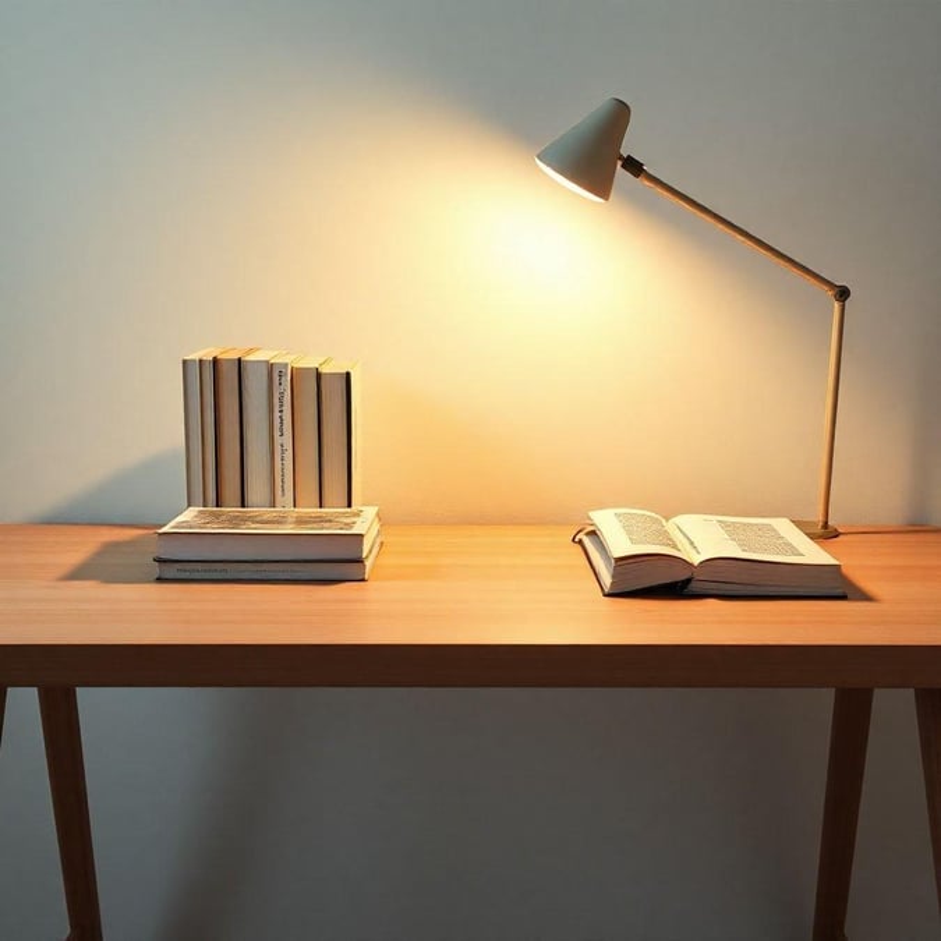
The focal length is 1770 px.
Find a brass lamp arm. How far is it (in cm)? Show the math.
Position in the image: (835, 329)
Edge pixels: (632, 156), (835, 533)
Apparent size = √((835 - 632)² + (533 - 156)²) = 428 px
Physical size ≈ 47.9 cm
Depth = focal length × physical size / apparent size = 1770 × 47.9 / 428 = 198.1 cm
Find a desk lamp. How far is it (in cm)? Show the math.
Position in the image: (594, 181)
Edge pixels: (586, 119), (837, 533)
Apparent size = √((837 - 586)² + (533 - 119)²) = 484 px
Physical size ≈ 50.8 cm
Depth = focal length × physical size / apparent size = 1770 × 50.8 / 484 = 185.8 cm
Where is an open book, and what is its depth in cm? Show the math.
Position in the image: (707, 555)
Edge pixels: (573, 538), (838, 569)
Apparent size = √((838 - 573)² + (569 - 538)²) = 267 px
Physical size ≈ 27.8 cm
Depth = focal length × physical size / apparent size = 1770 × 27.8 / 267 = 184.3 cm
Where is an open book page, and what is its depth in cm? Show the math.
Position in the image: (746, 540)
Edge pixels: (668, 529), (832, 558)
Apparent size = √((832 - 668)² + (558 - 529)²) = 167 px
Physical size ≈ 18.1 cm
Depth = focal length × physical size / apparent size = 1770 × 18.1 / 167 = 191.8 cm
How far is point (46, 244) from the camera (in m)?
2.121
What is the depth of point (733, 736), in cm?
228.0
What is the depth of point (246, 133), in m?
2.097
